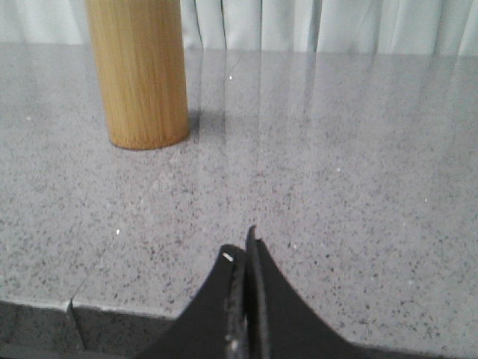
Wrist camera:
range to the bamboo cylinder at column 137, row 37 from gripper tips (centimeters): 24.2
